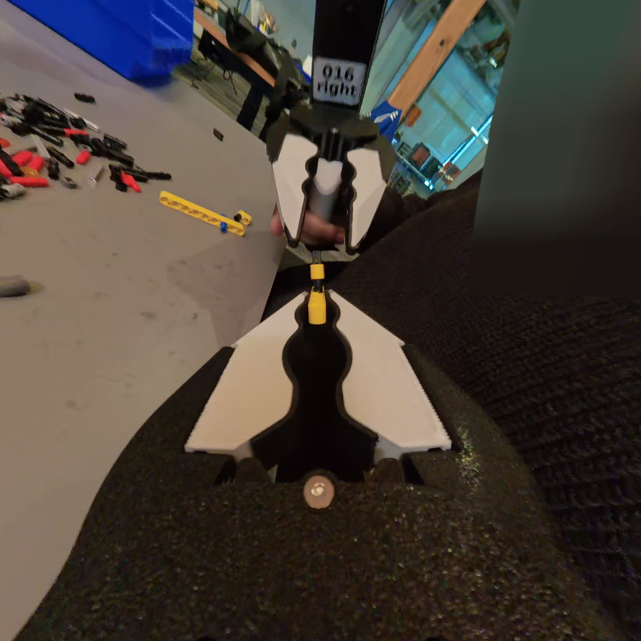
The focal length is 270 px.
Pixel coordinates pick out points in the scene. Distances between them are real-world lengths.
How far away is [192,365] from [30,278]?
0.082 m

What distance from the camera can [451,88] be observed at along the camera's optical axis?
4.743 m

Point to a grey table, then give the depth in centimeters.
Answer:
[121, 312], 14.2 centimeters

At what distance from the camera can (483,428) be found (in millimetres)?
68

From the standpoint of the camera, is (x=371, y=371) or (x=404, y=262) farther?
(x=404, y=262)

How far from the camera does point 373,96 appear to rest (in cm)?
479.9

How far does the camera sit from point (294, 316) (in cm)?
11.2

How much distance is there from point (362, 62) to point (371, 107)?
5.958m

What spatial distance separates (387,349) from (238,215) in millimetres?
233

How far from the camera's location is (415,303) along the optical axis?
16.9cm

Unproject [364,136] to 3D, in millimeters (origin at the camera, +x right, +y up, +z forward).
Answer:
(33, 141, 206)

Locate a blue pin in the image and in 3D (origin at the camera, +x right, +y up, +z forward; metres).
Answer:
[224,228], at (-0.086, 0.082, 0.239)

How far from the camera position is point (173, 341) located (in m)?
0.148

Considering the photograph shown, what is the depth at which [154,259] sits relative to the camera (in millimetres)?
177

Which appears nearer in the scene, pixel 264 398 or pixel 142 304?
pixel 264 398

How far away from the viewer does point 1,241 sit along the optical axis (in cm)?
12.9

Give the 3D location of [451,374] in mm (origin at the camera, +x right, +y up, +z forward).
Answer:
(65, -27, 134)

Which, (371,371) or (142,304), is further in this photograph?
(142,304)

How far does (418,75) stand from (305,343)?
2.859 m
